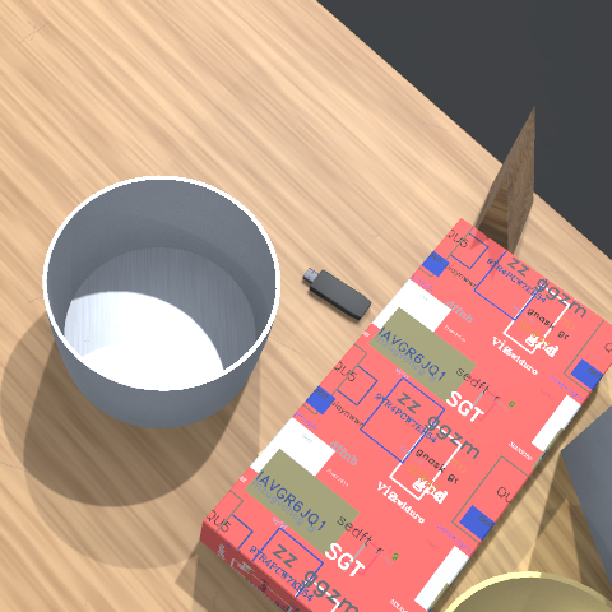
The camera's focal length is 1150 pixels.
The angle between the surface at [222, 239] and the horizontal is 86 degrees.
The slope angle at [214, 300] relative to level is 0 degrees.
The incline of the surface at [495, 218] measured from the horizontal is 90 degrees.
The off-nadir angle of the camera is 25 degrees.
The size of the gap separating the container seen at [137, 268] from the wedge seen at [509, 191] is 13 centimetres.
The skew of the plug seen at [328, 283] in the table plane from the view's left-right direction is 33 degrees.
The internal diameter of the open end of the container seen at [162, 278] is 12 centimetres.
